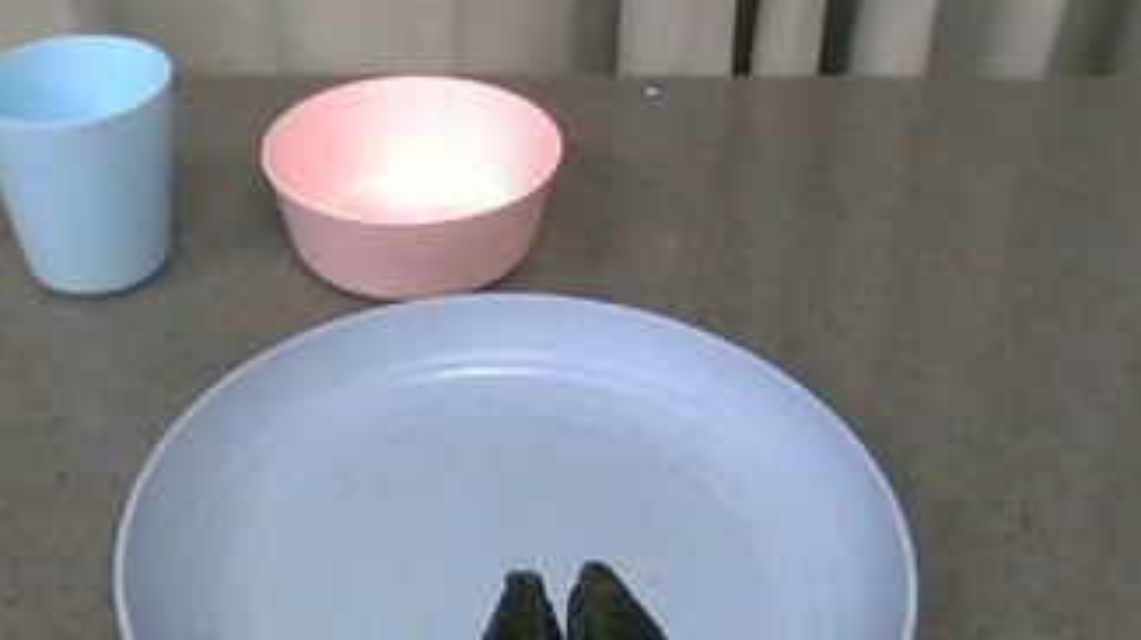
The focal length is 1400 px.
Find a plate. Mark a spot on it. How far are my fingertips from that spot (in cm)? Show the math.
Where the fingertips would meet: at (554, 605), depth ~ 10.0 cm
Plate: at (323, 529), depth ~ 42.5 cm
Ahead = object depth - fingertip depth = 42.5 - 10.0 = 32.5 cm
Right of the fingertips ~ -4.5 cm
Down from the fingertips ~ 5.0 cm
Distance = sqrt(ahead**2 + right**2 + down**2) = sqrt(32.5**2 + (-4.5)**2 + 5.0**2) = 33.2 cm
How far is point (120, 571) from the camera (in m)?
0.379
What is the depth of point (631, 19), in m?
0.706
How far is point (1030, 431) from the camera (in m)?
0.474
